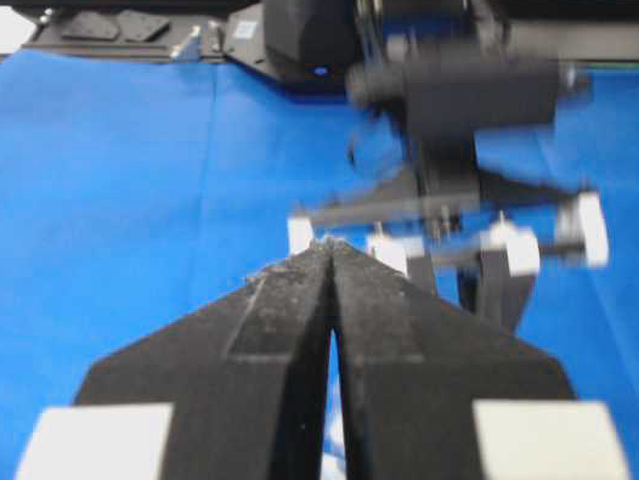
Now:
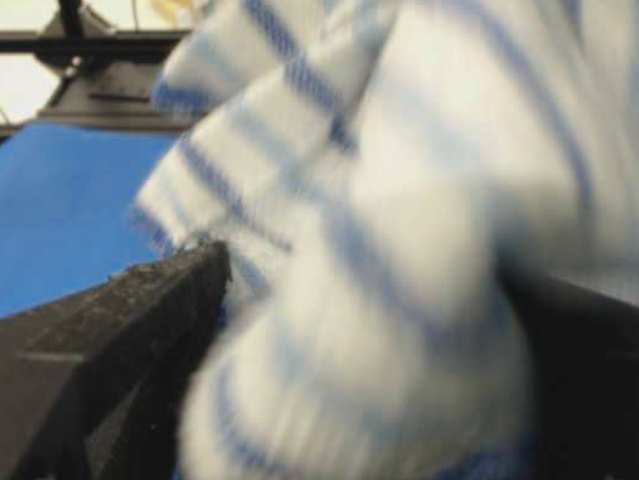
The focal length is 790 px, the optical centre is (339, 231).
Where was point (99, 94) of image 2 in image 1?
[70, 35]
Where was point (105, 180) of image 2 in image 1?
[84, 92]
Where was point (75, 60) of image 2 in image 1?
[48, 11]
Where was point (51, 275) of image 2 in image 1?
[45, 156]
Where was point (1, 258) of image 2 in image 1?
[2, 145]
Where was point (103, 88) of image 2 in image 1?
[74, 31]
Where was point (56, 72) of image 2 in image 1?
[32, 19]
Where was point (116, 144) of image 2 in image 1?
[92, 67]
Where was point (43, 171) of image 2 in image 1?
[31, 86]
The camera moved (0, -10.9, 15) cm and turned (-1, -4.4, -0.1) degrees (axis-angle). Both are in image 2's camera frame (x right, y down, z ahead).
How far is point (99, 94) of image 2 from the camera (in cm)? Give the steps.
In image 1: (70, 35)
Lens distortion: small
Without the rotation = (70, 35) rotated by (1, 4.4, 0.1) degrees = (135, 25)
Parallax in y = 25 - 94 = -69 px
Pixels from centre = 25 - 231 = -206 px
Depth = (focal length * move down - pixels from centre * move ahead) / parallax = (790 * (-10.9) - (-206) * 15) / (-69) = (-8611 - (-3090)) / (-69) = -5521 / (-69) = 80.0 cm
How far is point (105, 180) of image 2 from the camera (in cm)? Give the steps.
In image 1: (84, 92)
Lens distortion: small
Without the rotation = (84, 92) rotated by (1, 4.4, 0.1) degrees = (149, 80)
Parallax in y = 80 - 180 = -100 px
Pixels from centre = 80 - 231 = -151 px
Depth = (focal length * move down - pixels from centre * move ahead) / parallax = (790 * (-10.9) - (-151) * 15) / (-100) = (-8611 - (-2265)) / (-100) = -6346 / (-100) = 63.5 cm
